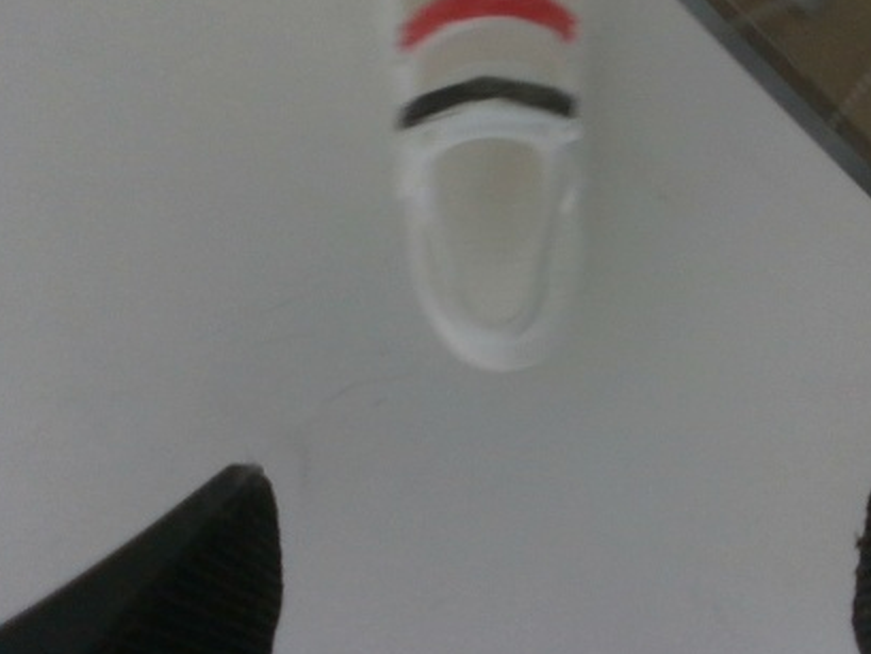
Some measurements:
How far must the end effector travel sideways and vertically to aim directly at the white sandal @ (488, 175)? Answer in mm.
Left: 12 mm, up: 21 mm.

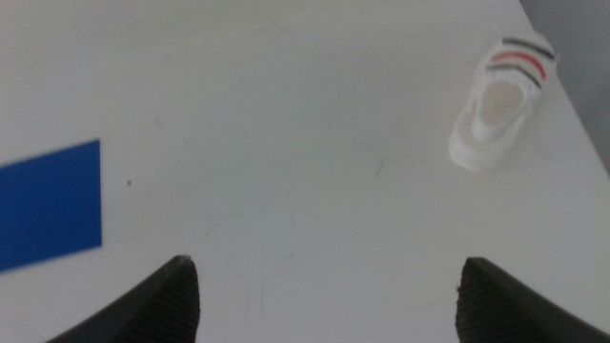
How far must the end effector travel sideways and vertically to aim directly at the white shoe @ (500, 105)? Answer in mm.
Right: 128 mm, up: 13 mm.

